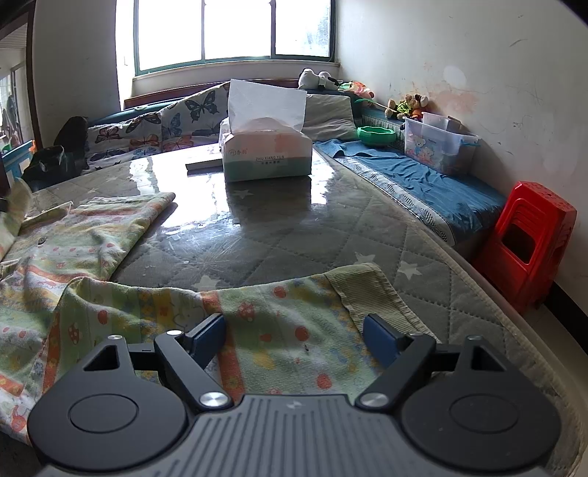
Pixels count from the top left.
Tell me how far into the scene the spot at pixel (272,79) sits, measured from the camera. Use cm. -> 206.7 centimetres.
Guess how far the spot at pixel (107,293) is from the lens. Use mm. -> 160 millimetres.
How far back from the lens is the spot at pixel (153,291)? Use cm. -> 16.7 centimetres.
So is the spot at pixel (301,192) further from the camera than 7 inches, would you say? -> Yes.
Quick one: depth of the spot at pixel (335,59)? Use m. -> 2.388 metres.
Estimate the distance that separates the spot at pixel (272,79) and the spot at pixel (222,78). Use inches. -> 20.0 inches.
